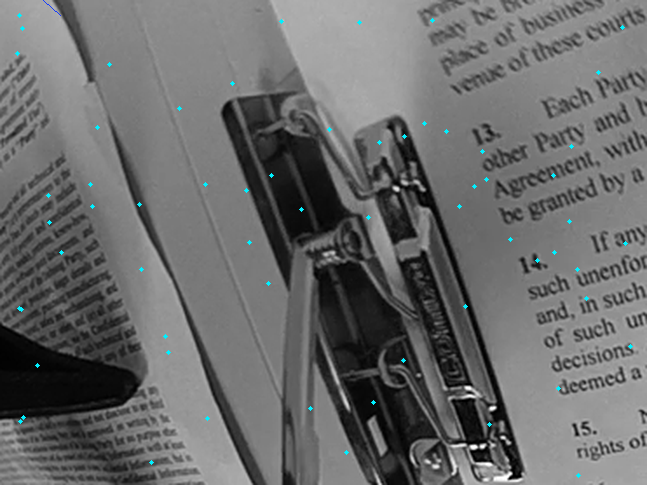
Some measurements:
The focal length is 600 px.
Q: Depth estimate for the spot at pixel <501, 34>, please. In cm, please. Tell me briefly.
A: Maybe 9.2 cm.
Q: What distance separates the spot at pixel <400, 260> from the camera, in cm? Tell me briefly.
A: The spot at pixel <400, 260> sits about 11.1 cm away.
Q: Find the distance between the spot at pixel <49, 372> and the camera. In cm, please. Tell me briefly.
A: 15.4 cm or so.
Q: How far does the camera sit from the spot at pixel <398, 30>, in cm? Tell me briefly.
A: Roughly 10.1 cm.
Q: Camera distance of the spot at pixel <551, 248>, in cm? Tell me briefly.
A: Estimated at 9.6 cm.
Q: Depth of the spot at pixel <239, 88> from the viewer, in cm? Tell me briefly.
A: Approximately 12.2 cm.
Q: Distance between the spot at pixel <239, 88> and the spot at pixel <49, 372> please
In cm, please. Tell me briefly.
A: The distance is about 9.6 cm.
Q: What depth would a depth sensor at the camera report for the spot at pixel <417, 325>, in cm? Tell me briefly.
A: Depth: 11.2 cm.
